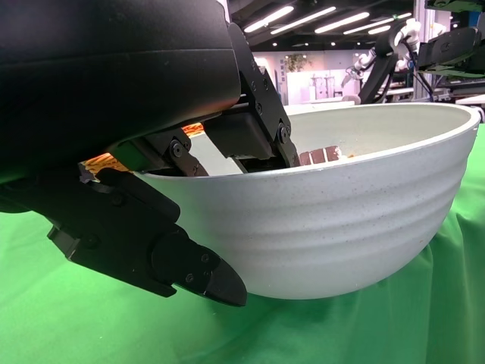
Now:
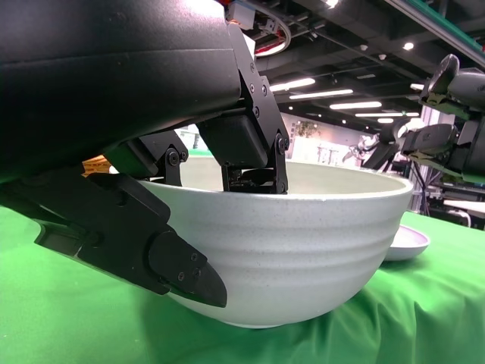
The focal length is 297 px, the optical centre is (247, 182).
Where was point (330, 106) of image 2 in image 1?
[316, 31]
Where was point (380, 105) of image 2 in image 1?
[368, 14]
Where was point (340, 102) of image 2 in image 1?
[325, 24]
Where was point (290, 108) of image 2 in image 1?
[274, 44]
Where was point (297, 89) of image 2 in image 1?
[277, 22]
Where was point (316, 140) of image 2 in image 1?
[308, 72]
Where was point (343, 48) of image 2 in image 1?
out of view
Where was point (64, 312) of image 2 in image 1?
[141, 305]
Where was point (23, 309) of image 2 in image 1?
[105, 310]
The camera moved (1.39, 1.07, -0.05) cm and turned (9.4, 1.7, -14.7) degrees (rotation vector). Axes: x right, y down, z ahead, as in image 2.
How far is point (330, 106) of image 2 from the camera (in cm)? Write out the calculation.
Match in image 1: (316, 31)
Lens distortion: small
Without the rotation = (316, 31) rotated by (-9.4, -1.7, 14.7) degrees = (331, 108)
Parallax in y = 108 - 106 = 2 px, too small to triangulate
Depth ≈ 610.7 cm
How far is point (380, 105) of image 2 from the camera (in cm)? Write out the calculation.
Match in image 1: (368, 14)
Lens distortion: small
Without the rotation = (368, 14) rotated by (-9.4, -1.7, 14.7) degrees = (380, 106)
Parallax in y = 106 - 105 = 1 px, too small to triangulate
Depth ≈ 608.9 cm
